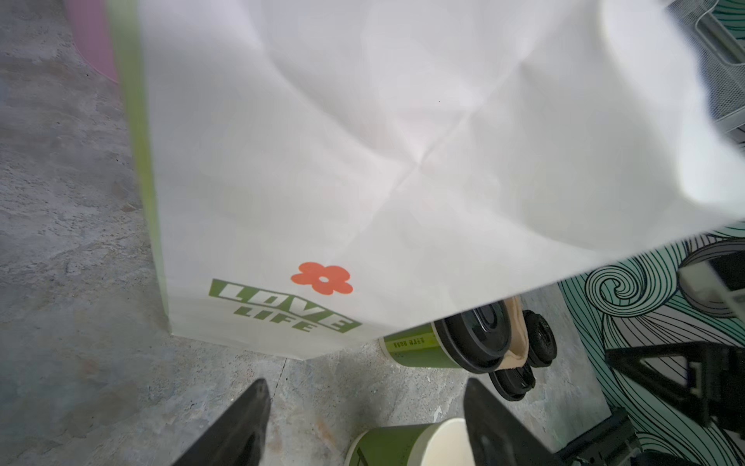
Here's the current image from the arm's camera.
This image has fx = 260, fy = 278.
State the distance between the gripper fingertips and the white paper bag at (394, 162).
76 millimeters

